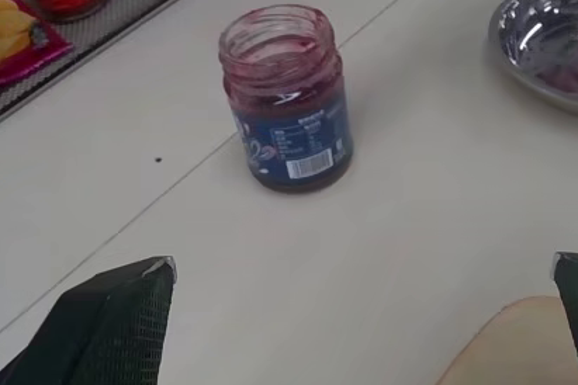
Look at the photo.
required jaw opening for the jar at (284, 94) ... 5 centimetres
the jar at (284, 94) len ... 9 centimetres
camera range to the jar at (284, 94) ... 25 centimetres
